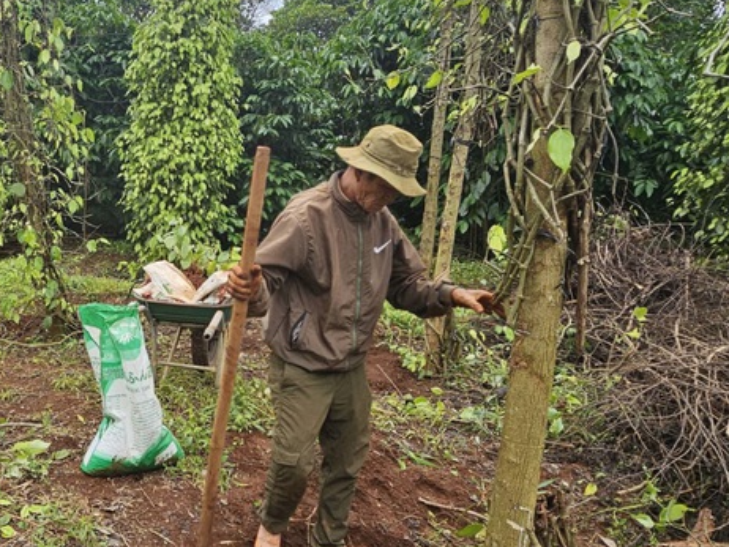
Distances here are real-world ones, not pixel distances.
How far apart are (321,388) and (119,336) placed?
1117mm

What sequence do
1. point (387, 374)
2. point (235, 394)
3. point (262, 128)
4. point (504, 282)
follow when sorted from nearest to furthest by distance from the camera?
point (504, 282)
point (235, 394)
point (387, 374)
point (262, 128)

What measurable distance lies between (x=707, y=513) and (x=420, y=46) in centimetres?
592

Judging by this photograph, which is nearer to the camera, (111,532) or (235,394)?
(111,532)

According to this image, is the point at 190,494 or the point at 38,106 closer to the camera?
the point at 190,494

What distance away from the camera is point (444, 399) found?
4.55 meters

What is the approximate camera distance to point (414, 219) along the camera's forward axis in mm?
9243

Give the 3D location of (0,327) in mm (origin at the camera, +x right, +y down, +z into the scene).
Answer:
(-2919, 430, 4801)

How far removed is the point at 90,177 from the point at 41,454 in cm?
632

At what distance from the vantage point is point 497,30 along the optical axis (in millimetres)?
2419

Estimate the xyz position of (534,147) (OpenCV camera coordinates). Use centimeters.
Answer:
(52, -39, 193)

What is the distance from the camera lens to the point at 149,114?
7408 mm

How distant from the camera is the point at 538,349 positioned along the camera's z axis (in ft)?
6.74

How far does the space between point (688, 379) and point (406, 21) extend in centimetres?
588

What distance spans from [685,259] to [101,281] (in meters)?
5.64

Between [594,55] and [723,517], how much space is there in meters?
2.36

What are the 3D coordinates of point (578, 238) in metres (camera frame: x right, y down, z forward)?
(0.69, -0.11, 2.06)

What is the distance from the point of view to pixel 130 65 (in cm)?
753

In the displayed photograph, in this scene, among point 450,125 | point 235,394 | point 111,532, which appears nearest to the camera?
point 111,532

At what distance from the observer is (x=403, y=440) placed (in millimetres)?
3827

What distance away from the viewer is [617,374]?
13.2 ft

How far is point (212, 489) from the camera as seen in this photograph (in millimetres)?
2236

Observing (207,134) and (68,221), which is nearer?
(207,134)
